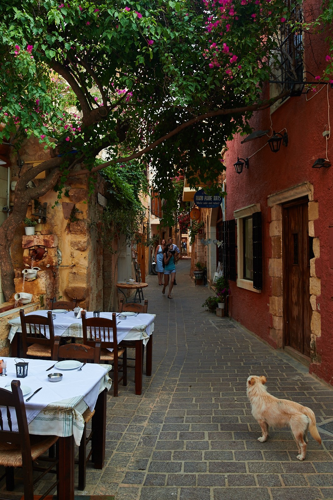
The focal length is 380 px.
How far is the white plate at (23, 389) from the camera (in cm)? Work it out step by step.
Edges: (5, 386), (28, 394)
Physical size ≈ 15.1 cm
Apparent size = √((28 - 5)² + (394 - 386)²) = 24 px
Depth = focal length × physical size / apparent size = 380 × 15.1 / 24 = 239.1 cm
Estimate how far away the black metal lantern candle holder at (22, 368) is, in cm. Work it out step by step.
Edges: (21, 361), (21, 378)
Physical size ≈ 11.8 cm
Apparent size = 378 - 361 = 17 px
Depth = focal length × physical size / apparent size = 380 × 11.8 / 17 = 263.8 cm
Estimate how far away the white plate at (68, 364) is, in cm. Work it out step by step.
Edges: (54, 365), (82, 365)
Physical size ≈ 21.6 cm
Apparent size = 82 - 54 = 28 px
Depth = focal length × physical size / apparent size = 380 × 21.6 / 28 = 293.1 cm
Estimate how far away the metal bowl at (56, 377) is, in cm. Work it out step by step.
Edges: (47, 377), (62, 376)
Physical size ≈ 10.2 cm
Apparent size = √((62 - 47)² + (377 - 376)²) = 15 px
Depth = focal length × physical size / apparent size = 380 × 10.2 / 15 = 258.4 cm
